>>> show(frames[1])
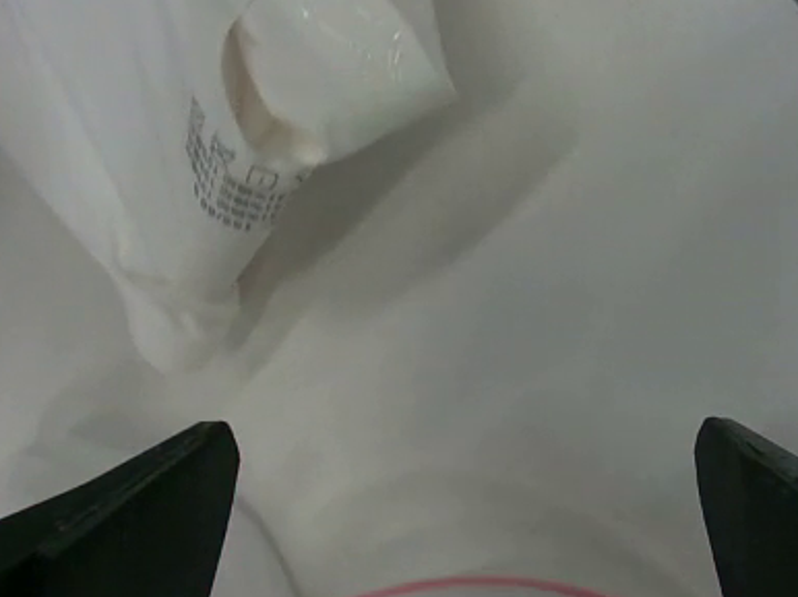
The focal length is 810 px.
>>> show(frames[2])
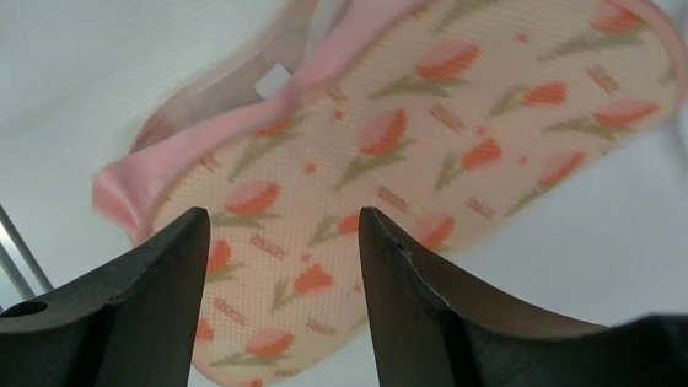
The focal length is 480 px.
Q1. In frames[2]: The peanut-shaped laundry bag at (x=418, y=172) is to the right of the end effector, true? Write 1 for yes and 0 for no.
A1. 1

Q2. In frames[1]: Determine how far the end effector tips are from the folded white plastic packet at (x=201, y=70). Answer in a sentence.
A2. It's 82 mm.

